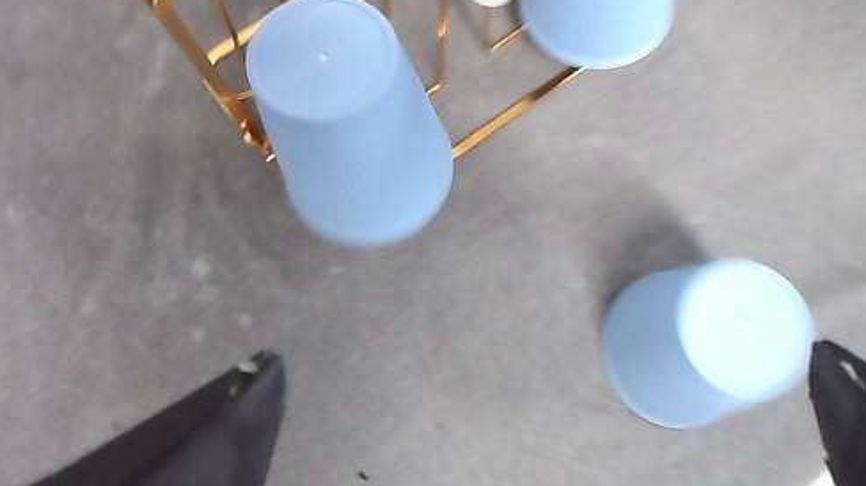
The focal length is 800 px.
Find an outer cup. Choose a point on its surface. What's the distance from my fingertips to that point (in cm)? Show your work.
Where the fingertips would meet: at (555, 369), depth ≈ 12.3 cm
Outer cup: at (355, 132), depth ≈ 30.9 cm
Forward = object depth - fingertip depth = 30.9 - 12.3 = 18.6 cm
Right of the fingertips ≈ -7.5 cm
Down from the fingertips ≈ -4.7 cm
Total distance = sqrt(forward^2 + right^2 + down^2) = sqrt(18.6^2 + (-7.5)^2 + (-4.7)^2) = 20.6 cm
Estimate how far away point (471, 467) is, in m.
0.412
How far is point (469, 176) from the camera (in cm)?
45.6
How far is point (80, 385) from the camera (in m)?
0.402
